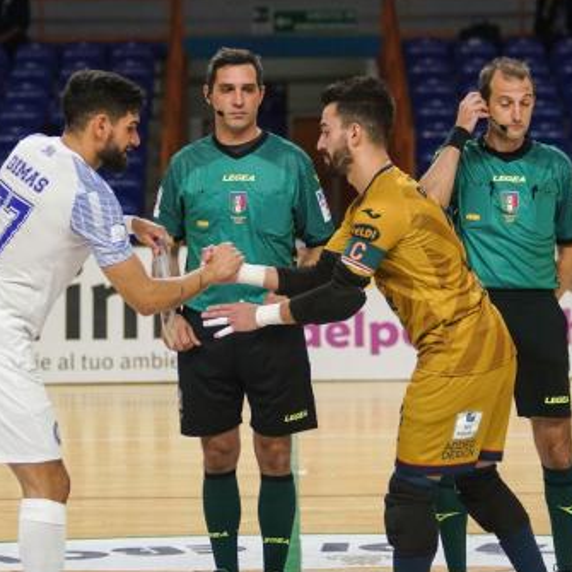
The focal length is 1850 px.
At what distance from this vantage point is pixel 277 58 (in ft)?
83.2

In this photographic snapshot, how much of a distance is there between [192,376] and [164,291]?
3.73 ft

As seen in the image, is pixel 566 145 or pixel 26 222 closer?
pixel 26 222

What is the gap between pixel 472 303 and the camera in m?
6.69

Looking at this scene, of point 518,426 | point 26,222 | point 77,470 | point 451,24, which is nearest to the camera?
point 26,222

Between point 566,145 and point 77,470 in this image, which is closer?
point 77,470

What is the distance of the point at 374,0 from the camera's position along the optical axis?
24.9 meters

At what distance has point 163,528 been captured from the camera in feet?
31.5

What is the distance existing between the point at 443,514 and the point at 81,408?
808cm

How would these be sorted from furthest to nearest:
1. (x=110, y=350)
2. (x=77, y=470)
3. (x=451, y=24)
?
(x=451, y=24) > (x=110, y=350) > (x=77, y=470)

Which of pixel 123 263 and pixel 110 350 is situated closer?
pixel 123 263

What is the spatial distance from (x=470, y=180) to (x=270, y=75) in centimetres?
1920

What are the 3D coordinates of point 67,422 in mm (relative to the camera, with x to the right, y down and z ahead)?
(-1707, 1067, 14456)

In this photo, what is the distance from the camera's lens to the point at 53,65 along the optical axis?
21.9m

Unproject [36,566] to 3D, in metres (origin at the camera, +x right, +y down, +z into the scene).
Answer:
(-0.85, 0.96, 6.34)

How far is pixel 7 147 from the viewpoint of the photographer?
65.0ft

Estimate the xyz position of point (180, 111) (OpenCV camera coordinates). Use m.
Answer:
(-1.21, -1.98, 21.05)

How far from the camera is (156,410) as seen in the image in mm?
15286

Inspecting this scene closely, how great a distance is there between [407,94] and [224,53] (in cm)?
1342

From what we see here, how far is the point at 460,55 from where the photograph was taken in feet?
72.6

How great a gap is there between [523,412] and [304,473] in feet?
12.9

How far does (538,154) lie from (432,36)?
1639 centimetres

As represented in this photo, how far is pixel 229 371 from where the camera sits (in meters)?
7.62
